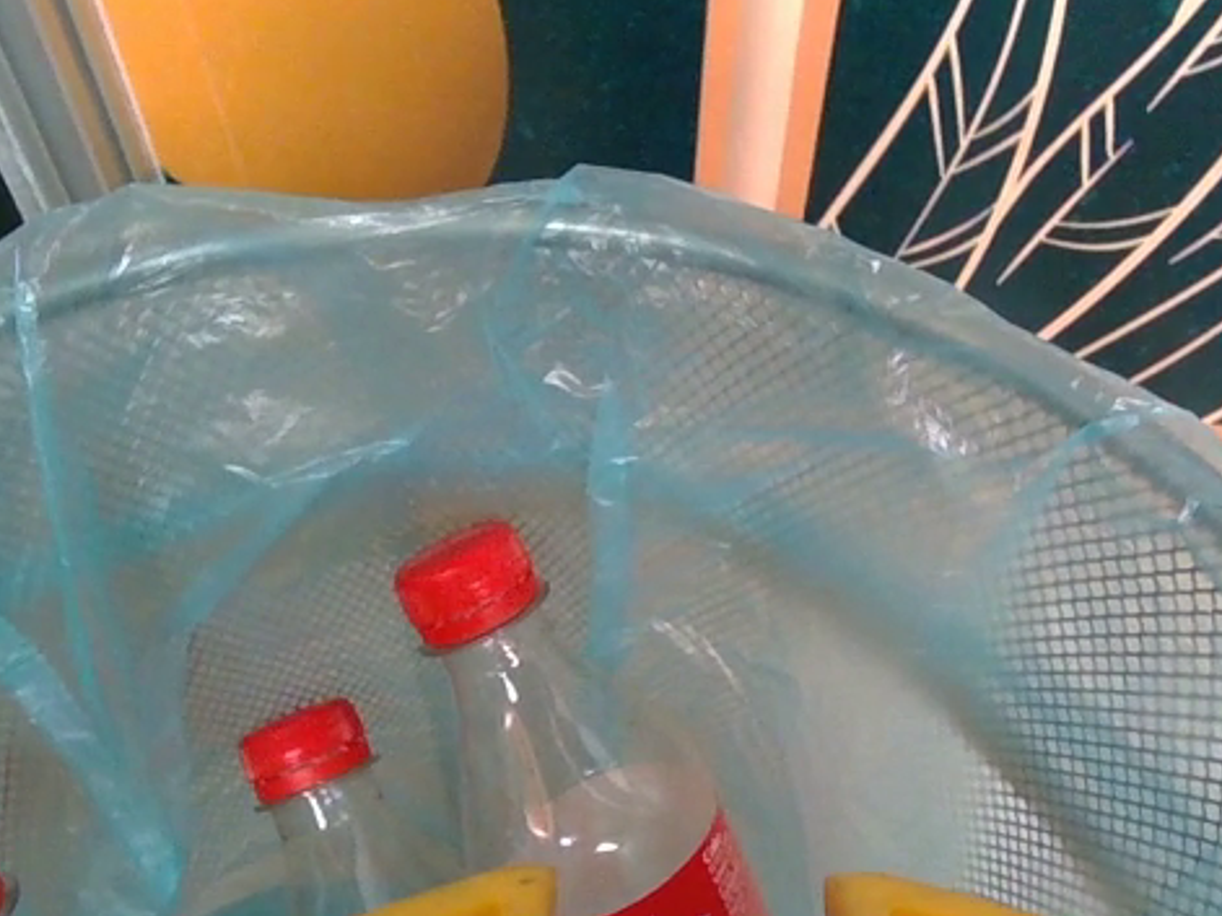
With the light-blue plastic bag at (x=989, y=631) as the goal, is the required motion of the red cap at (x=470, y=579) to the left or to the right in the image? right
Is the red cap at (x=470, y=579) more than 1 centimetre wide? Yes.
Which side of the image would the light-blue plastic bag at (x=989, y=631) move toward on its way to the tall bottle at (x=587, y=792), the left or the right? left
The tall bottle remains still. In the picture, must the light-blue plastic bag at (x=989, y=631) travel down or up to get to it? down
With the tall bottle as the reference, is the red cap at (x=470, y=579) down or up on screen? up
